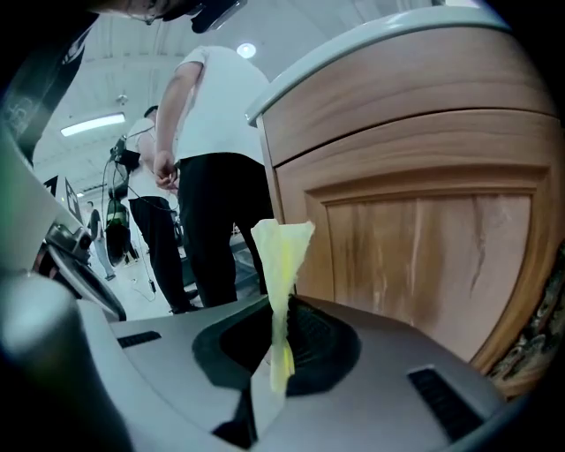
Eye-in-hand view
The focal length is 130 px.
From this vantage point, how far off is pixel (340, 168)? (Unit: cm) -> roughly 9.5 cm
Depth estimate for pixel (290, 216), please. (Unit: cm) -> roughly 14.7 cm
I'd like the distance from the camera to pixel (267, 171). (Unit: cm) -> roughly 15.2 cm
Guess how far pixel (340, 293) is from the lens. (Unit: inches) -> roughly 5.0 in
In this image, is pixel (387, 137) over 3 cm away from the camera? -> yes
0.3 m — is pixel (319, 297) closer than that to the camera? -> yes
